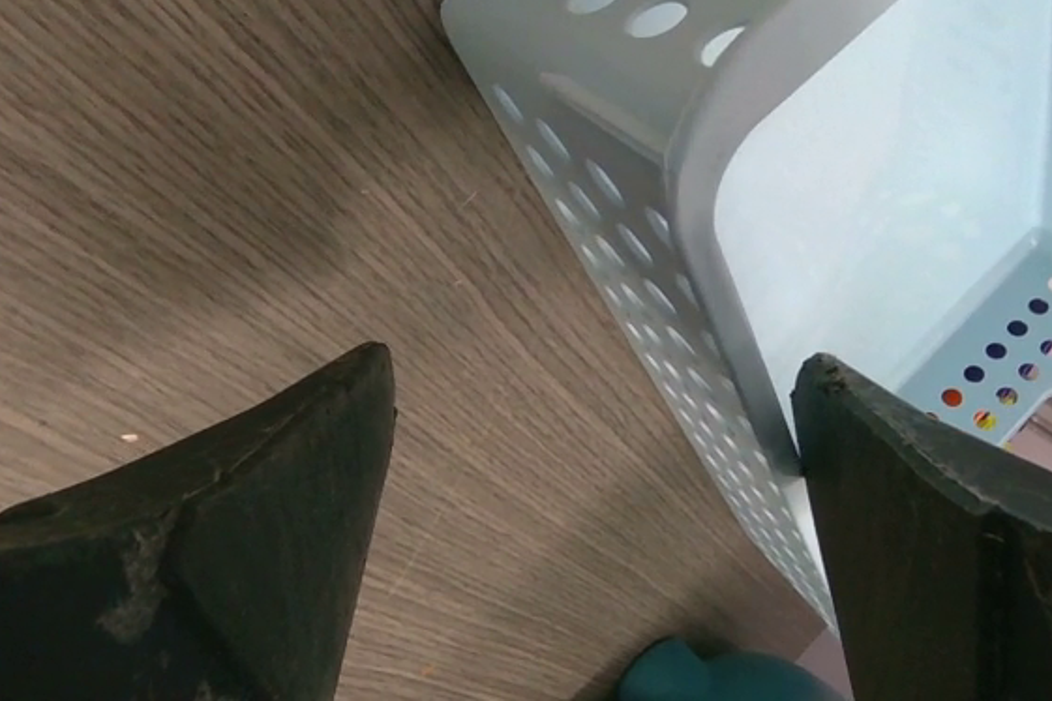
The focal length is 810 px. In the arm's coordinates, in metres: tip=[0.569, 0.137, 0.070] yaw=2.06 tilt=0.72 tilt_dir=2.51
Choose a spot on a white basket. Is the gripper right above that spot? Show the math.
White basket: at (951, 190)
Where the gripper would land: (461, 251)
Error right in the picture ≈ 0.192 m
Error up in the picture ≈ -0.043 m (as if seen from straight overhead; perspective puts the point's pixel above the landing spot)
Picture right, in the arm's axes = (cos(yaw), sin(yaw)) = (cos(2.06), sin(2.06)) = (-0.470, 0.883)
Picture up, in the arm's axes = (-sin(yaw), cos(yaw)) = (-0.883, -0.470)
Move = error right · picture right + error up · picture up = 0.192 · (-0.470, 0.883) + (-0.043) · (-0.883, -0.470) = (-0.052, 0.190) m
New position = tip + move = (0.569, 0.137) + (-0.052, 0.190) = (0.517, 0.327) m
Distance to move = √((-0.052)² + 0.190²) = 0.197 m
Lined up (within 0.02 m)? 0.197 ≥ 0.02, so no
